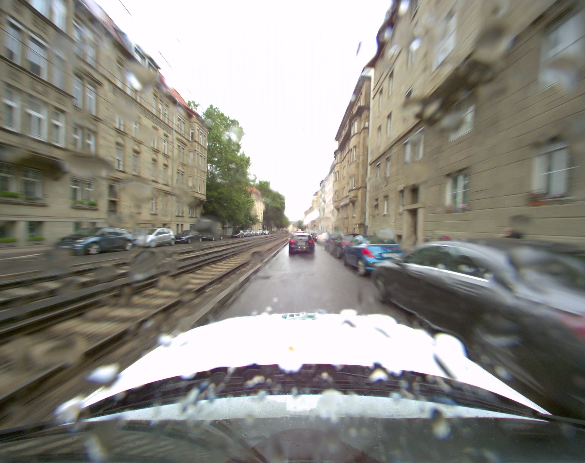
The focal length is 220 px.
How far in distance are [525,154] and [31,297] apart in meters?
13.0

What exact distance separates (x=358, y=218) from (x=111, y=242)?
22274 mm

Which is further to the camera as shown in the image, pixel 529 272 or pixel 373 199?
pixel 373 199

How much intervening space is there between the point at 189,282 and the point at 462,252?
6772 millimetres

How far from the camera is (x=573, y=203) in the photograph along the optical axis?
538 cm

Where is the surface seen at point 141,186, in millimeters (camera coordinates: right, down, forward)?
(-15708, -4320, 22165)

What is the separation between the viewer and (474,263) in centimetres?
251

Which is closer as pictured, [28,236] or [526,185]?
[526,185]

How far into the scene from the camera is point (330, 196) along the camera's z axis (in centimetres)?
5093

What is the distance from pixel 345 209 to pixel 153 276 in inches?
1149

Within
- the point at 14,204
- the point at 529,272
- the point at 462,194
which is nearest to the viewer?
the point at 529,272

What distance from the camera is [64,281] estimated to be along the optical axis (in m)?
6.15

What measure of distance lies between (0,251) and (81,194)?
623cm

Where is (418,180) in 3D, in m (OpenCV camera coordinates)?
(6.73, -2.70, 12.12)

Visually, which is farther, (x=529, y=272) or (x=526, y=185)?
(x=526, y=185)

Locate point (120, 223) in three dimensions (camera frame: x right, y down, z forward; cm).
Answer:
(-1597, -56, 1989)

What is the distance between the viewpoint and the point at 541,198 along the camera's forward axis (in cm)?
651

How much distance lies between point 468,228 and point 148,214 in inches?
1068

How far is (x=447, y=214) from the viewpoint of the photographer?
9991 mm

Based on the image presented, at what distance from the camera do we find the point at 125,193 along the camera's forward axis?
20285 millimetres

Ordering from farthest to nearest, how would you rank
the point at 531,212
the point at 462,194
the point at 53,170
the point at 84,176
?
the point at 84,176 → the point at 53,170 → the point at 462,194 → the point at 531,212

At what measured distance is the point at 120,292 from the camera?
493cm

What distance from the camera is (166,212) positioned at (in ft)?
87.4
